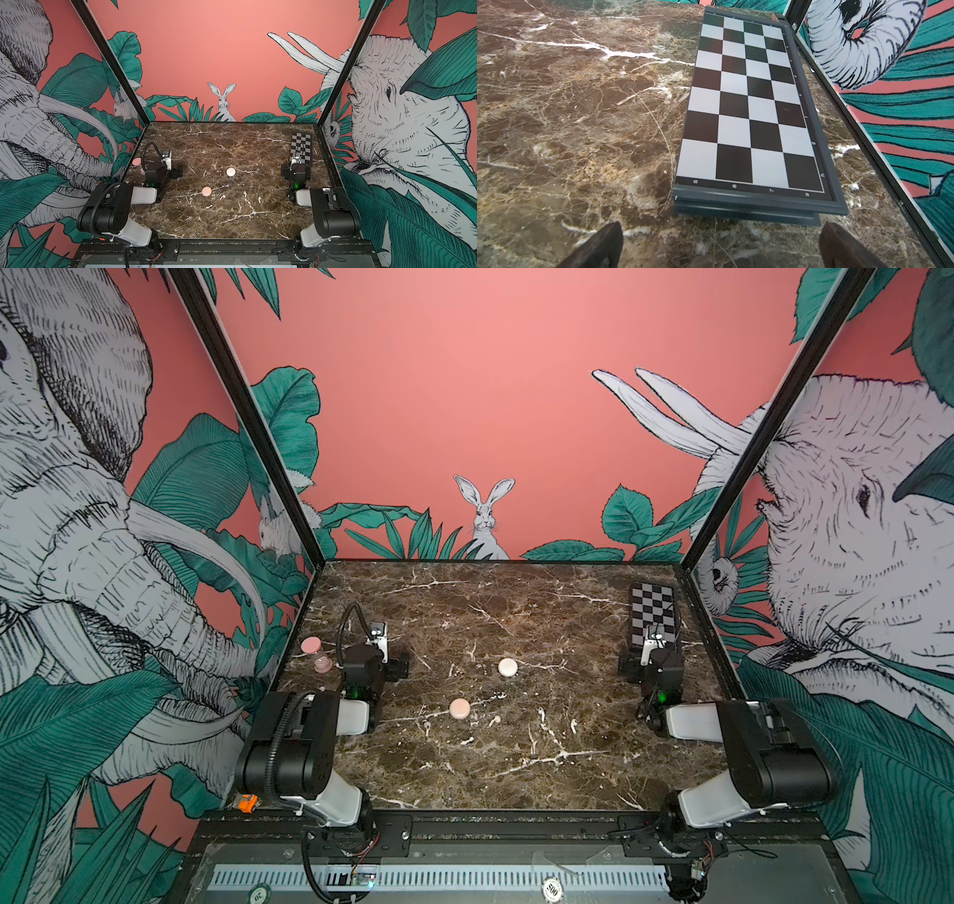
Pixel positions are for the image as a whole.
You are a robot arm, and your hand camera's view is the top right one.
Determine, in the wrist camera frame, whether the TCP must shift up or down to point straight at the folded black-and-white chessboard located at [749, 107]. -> up
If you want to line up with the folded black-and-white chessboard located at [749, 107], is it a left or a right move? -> right
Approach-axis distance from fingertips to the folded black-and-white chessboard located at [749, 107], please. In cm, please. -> 10.9
